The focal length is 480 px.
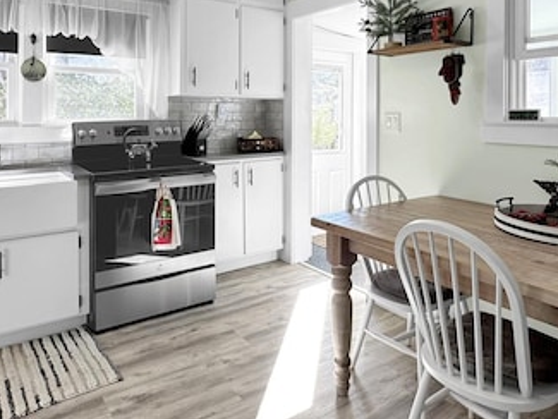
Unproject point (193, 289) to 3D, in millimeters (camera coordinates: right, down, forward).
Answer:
(-569, 510, 3341)

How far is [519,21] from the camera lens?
2.42 meters

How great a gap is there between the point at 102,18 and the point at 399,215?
8.32ft

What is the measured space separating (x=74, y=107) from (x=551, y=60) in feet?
9.99

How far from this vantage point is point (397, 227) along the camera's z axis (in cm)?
212

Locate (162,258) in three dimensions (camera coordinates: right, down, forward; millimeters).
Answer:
(-746, 294, 3188)

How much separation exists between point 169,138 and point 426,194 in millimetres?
1871

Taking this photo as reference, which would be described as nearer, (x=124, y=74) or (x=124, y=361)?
(x=124, y=361)

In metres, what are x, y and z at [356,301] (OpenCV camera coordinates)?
(0.55, 0.63, 3.57)

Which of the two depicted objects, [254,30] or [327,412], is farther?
[254,30]

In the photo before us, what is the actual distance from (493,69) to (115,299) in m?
2.54

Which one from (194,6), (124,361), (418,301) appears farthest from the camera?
(194,6)

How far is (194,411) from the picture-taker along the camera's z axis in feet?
7.49

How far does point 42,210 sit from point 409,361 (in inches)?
86.1

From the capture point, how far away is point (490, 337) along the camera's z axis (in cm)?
177

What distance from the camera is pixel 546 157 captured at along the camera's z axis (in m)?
2.35

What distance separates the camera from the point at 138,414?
89.1 inches

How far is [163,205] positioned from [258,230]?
1.13 meters

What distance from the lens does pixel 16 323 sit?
9.18 feet

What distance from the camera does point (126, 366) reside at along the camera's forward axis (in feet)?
8.70

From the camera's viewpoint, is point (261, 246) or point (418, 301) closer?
point (418, 301)

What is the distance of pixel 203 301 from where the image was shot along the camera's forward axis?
11.1 ft

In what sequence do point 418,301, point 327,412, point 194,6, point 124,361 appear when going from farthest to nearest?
point 194,6, point 124,361, point 327,412, point 418,301
